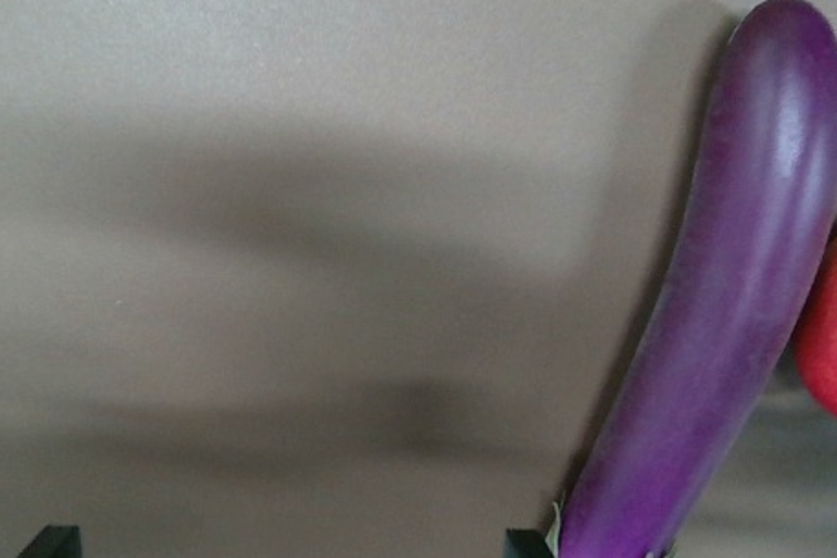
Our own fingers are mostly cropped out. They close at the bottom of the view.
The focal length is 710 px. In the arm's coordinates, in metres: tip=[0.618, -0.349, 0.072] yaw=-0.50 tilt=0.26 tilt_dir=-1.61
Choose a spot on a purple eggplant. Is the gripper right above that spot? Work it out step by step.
Purple eggplant: at (760, 210)
Going straight down, the gripper lands at: (280, 389)
Offset right in the picture ≈ 0.141 m
Offset up in the picture ≈ 0.061 m
Picture right, in the arm's axes = (cos(yaw), sin(yaw)) = (cos(-0.50), sin(-0.50)) = (0.878, -0.479)
Picture up, in the arm's axes = (-sin(yaw), cos(yaw)) = (0.479, 0.878)
Move = offset right × picture right + offset up × picture up = 0.141 × (0.878, -0.479) + 0.061 × (0.479, 0.878) = (0.153, -0.014) m
Goal = tip + move = (0.618, -0.349) + (0.153, -0.014) = (0.771, -0.363) m
Distance to move = √(0.153² + (-0.014)²) = 0.154 m
Lined up (within 0.02 m)? 0.154 ≥ 0.02, so no
